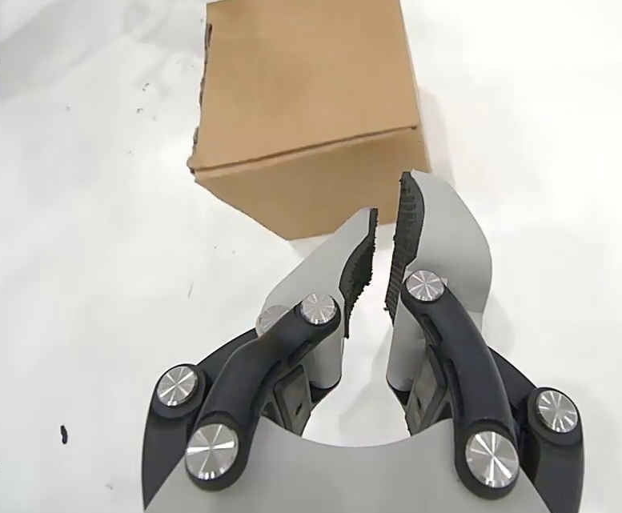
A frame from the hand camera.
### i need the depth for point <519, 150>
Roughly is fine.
17 cm

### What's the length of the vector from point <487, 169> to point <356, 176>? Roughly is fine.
8 cm

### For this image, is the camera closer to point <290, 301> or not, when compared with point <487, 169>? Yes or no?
yes

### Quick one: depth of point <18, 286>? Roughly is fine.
27 cm

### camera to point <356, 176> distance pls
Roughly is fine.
14 cm

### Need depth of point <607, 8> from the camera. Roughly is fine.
17 cm

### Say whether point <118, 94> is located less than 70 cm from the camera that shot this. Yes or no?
yes

